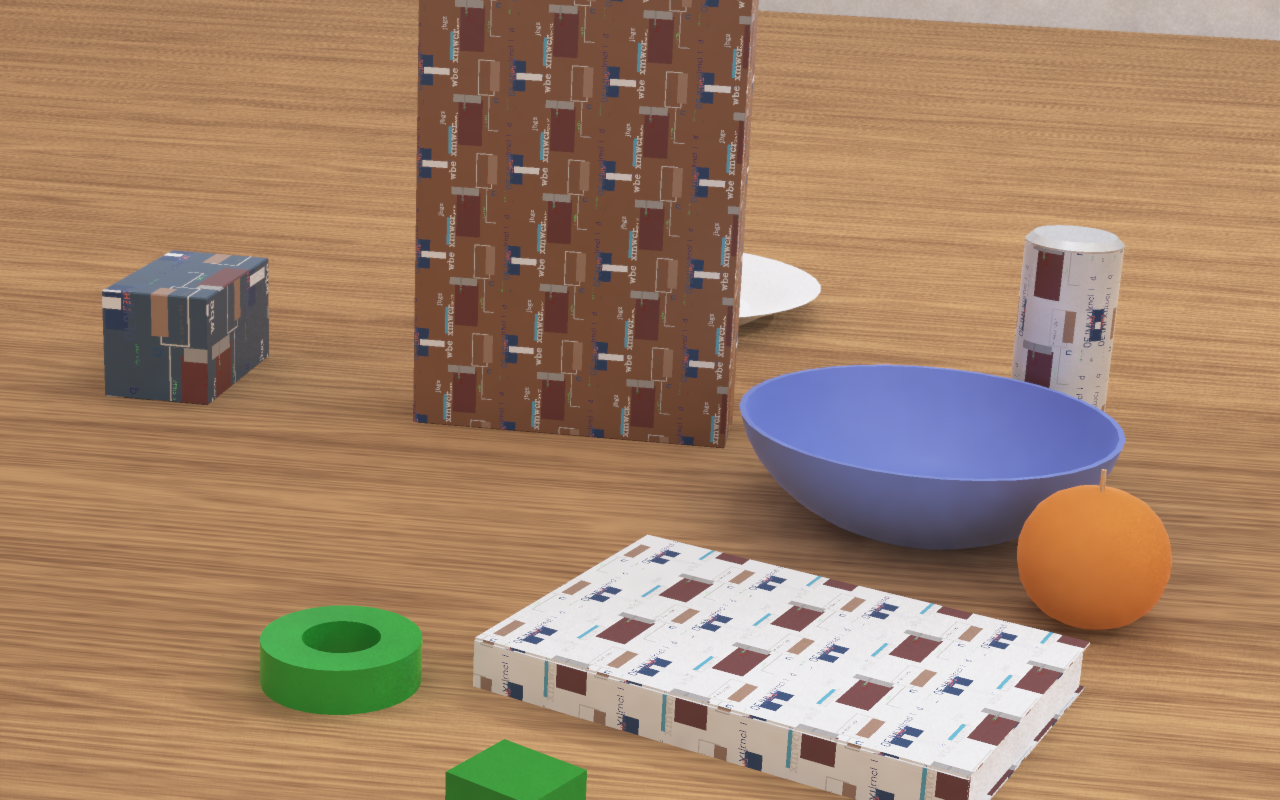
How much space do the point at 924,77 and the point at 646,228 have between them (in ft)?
5.604

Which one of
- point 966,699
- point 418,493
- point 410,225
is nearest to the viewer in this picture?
point 966,699

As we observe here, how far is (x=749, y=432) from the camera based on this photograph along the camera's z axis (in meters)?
0.994

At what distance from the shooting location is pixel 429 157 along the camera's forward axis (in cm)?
110.0

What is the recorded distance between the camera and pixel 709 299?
110.3 cm

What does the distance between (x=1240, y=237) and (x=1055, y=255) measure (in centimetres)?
77.5

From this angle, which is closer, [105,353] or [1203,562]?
[1203,562]

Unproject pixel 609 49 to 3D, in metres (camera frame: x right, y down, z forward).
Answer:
(-0.016, -0.188, 1.071)

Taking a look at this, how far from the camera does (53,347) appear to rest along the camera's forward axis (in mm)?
1260

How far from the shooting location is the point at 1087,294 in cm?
106.6

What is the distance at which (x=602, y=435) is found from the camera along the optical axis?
3.718ft

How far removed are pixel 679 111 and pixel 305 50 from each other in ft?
5.627

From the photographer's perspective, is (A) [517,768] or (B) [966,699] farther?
(B) [966,699]

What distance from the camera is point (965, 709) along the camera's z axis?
765 mm

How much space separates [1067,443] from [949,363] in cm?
27.6

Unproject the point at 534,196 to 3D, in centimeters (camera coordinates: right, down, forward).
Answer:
(-5.8, -11.2, 109.9)

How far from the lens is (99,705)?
0.781m

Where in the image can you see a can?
(1068, 310)
